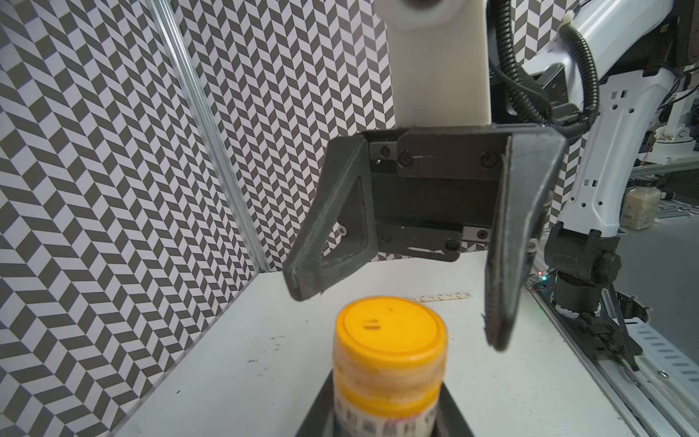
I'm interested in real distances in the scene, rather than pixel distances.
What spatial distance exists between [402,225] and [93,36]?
24.46 inches

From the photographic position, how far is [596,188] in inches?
12.99

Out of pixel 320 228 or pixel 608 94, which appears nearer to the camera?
pixel 320 228

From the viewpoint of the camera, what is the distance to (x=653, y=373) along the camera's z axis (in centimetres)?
31.3

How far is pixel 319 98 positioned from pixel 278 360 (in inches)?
21.31

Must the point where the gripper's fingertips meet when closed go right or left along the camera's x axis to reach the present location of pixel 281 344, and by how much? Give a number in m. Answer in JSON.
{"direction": "left", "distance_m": 0.172}

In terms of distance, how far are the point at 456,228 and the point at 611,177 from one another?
1.085ft

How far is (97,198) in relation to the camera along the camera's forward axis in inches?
15.35

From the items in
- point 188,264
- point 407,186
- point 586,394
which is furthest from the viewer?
point 188,264

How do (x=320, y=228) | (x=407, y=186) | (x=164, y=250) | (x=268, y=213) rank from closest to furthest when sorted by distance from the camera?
(x=320, y=228), (x=407, y=186), (x=164, y=250), (x=268, y=213)

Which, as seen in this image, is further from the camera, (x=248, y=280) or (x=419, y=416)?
(x=248, y=280)

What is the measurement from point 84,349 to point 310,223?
0.499 metres

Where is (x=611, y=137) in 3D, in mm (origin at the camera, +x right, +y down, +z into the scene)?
(308, -119, 312)

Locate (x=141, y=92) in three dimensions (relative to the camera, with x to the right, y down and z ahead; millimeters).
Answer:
(-443, -257, 472)

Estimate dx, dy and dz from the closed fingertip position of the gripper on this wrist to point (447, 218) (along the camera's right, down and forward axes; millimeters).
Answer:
(44, -59, 45)

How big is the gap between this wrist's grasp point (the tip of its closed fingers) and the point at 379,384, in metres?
0.040

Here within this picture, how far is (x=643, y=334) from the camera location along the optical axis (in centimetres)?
36.0

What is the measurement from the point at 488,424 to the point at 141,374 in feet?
1.839

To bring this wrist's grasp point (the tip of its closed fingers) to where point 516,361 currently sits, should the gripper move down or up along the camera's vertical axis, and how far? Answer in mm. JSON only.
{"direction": "down", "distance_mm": 125}

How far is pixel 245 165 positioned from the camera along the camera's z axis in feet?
2.185

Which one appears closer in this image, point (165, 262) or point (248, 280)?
point (165, 262)

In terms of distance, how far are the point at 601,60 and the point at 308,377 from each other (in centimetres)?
53.0

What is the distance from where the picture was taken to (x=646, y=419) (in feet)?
0.900

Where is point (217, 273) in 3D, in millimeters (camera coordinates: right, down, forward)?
(-384, 93, 613)

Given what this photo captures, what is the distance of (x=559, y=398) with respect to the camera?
0.310 m

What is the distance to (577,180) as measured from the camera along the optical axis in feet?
1.155

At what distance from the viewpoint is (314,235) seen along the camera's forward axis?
9.9cm
